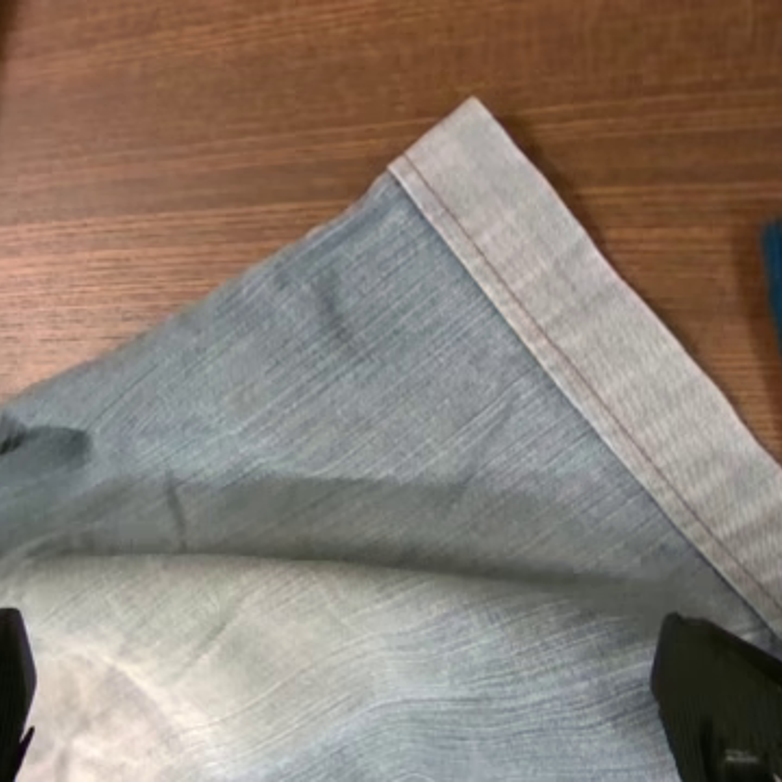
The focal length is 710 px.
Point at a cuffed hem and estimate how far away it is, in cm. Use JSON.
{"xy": [661, 415], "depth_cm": 20.9}
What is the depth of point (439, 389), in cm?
22.6
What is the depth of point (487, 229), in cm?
22.3
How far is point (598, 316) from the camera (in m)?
0.215
